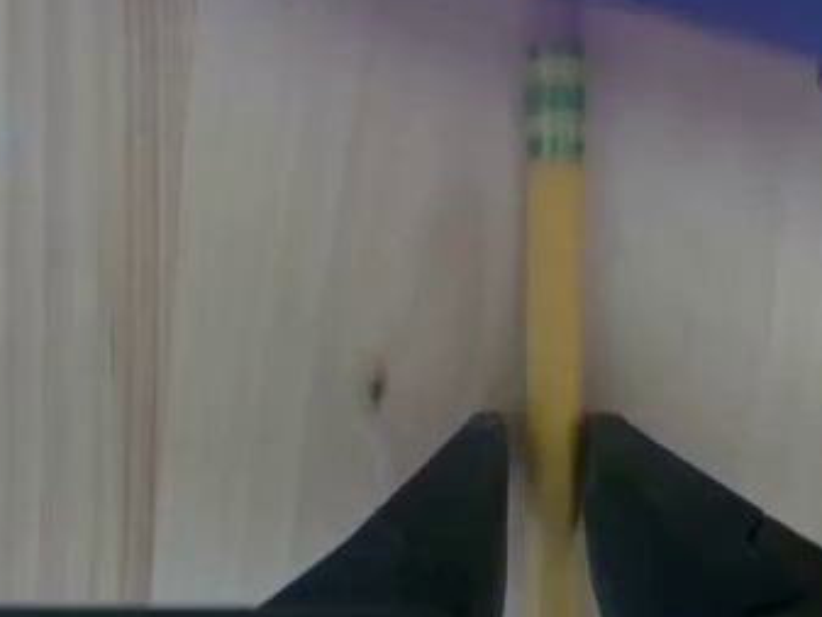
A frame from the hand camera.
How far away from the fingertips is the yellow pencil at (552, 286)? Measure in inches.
1.1
